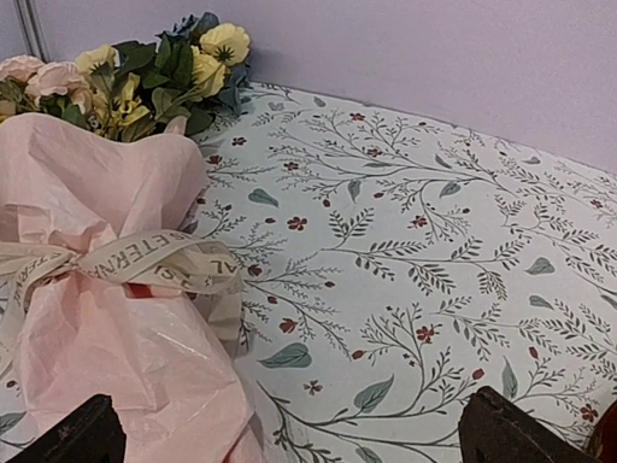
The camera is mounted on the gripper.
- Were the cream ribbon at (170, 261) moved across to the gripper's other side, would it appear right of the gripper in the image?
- yes
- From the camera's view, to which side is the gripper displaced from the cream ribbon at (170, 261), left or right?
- right
